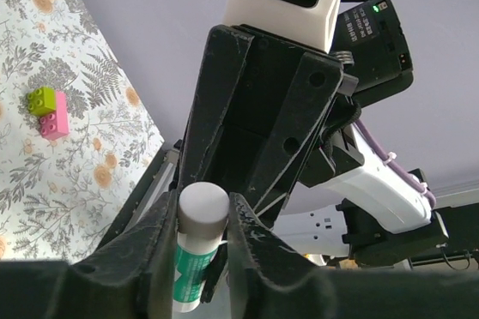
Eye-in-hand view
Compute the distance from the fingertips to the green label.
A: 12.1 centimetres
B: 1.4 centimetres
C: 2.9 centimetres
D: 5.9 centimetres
C

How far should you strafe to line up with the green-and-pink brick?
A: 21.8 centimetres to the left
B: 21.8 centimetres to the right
A

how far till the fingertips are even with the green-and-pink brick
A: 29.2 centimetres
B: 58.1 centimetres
A

